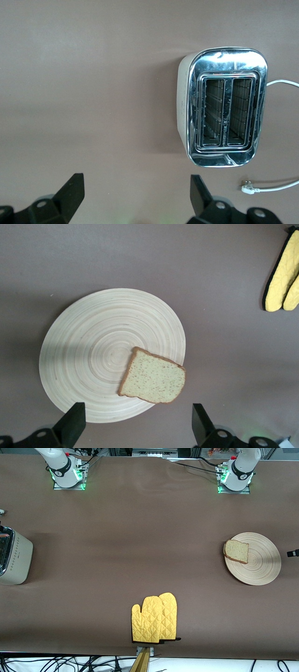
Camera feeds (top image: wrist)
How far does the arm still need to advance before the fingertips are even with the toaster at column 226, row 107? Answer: 19.8 centimetres forward.
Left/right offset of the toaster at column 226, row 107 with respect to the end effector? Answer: 16.2 centimetres right, approximately.
